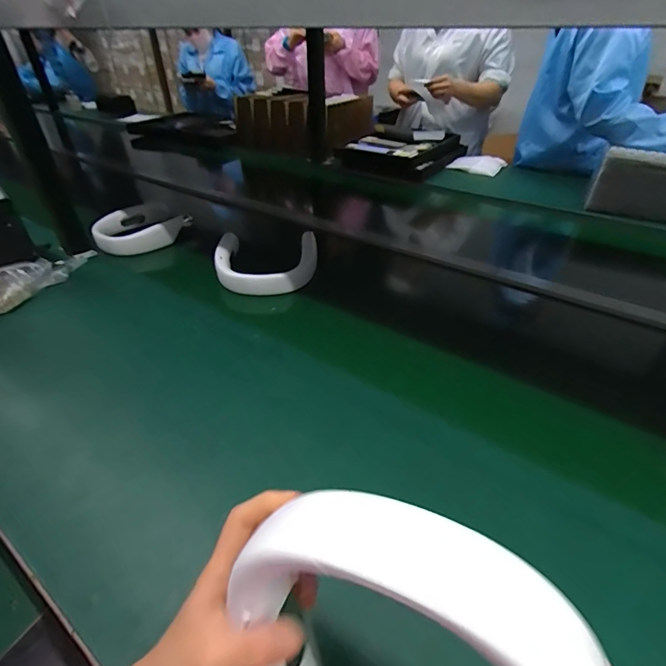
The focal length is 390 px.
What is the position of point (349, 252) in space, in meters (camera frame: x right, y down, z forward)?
(0.073, -0.349, 1.708)

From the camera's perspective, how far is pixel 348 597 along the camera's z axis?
0.32m

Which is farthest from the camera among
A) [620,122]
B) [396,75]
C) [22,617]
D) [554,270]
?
[396,75]

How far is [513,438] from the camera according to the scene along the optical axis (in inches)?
19.74

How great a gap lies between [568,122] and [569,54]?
7.13 inches

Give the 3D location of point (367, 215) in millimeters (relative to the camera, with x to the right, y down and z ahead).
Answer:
(167, -578, 1936)

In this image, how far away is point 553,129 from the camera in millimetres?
1286

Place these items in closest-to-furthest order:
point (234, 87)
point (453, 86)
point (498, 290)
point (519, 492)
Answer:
point (519, 492) → point (453, 86) → point (498, 290) → point (234, 87)

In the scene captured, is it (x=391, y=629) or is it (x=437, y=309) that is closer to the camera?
(x=391, y=629)

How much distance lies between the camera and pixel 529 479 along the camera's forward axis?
1.538 feet

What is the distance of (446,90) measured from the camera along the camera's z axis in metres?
1.42

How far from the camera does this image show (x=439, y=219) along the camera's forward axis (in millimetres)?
1745

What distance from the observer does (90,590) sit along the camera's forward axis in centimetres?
35.3

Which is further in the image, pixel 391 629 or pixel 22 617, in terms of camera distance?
pixel 22 617

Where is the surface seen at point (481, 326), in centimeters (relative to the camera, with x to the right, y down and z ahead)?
(75.8, -3.2, 201.2)

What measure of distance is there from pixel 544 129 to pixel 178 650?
1.60m

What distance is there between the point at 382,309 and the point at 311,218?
0.80 metres

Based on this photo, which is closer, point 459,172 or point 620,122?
point 620,122

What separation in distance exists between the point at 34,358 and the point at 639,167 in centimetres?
137.2

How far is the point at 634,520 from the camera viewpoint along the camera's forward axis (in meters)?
0.41

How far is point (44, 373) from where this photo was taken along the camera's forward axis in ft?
1.98

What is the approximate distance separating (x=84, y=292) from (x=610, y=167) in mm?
1264

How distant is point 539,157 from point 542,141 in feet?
0.17
